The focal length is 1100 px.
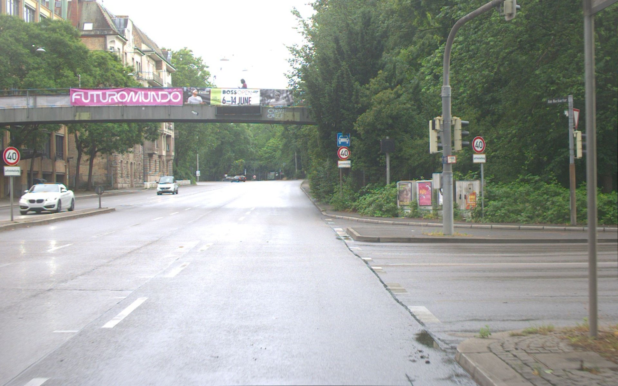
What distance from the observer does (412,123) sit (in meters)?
48.3

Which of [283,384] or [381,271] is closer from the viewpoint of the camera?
[283,384]

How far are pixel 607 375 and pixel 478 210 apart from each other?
32048mm

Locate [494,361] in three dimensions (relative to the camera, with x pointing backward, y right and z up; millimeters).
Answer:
(-8916, 1517, -1385)

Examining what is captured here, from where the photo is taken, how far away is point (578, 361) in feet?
28.4

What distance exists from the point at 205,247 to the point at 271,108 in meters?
36.0

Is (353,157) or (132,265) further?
(353,157)

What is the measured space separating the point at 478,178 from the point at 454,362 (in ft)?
104

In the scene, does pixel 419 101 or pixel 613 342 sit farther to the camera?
pixel 419 101

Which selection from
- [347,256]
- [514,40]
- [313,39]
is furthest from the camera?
[313,39]

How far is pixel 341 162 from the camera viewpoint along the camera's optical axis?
5594 centimetres

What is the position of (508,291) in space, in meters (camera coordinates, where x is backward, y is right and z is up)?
(-15.51, 2.83, -1.43)

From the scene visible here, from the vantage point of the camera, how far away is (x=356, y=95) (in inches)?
1908

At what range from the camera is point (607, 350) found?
361 inches

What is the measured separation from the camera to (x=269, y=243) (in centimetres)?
2598

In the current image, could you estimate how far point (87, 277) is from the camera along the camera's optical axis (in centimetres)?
1737

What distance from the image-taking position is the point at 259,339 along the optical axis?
10761 millimetres

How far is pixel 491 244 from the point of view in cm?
2701

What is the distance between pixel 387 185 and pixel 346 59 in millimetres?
6060

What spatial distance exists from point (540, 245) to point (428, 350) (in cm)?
1785

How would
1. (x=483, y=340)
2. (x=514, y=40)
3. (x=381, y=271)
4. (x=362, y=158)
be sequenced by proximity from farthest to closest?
(x=362, y=158) → (x=514, y=40) → (x=381, y=271) → (x=483, y=340)

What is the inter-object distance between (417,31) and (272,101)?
46.4 ft

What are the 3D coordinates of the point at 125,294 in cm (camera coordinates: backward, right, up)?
(-1456, -239, -139)
